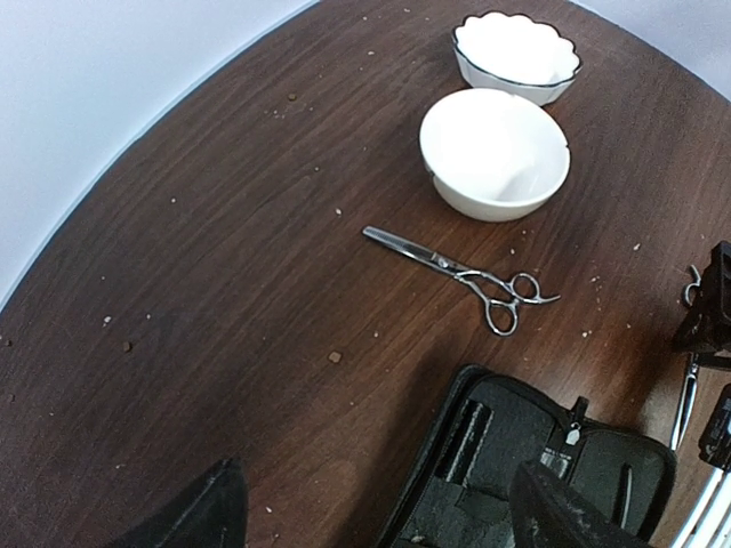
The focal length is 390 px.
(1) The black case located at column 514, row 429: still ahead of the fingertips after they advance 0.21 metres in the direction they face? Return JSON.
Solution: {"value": false}
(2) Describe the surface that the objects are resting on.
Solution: a dark brown wood-grain tabletop
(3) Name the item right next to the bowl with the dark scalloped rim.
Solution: a plain white bowl
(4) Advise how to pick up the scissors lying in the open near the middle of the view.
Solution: Keep the blades closed and grip them by the finger loops, away from the tips.
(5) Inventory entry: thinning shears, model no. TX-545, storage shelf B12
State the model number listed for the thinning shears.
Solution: TX-545
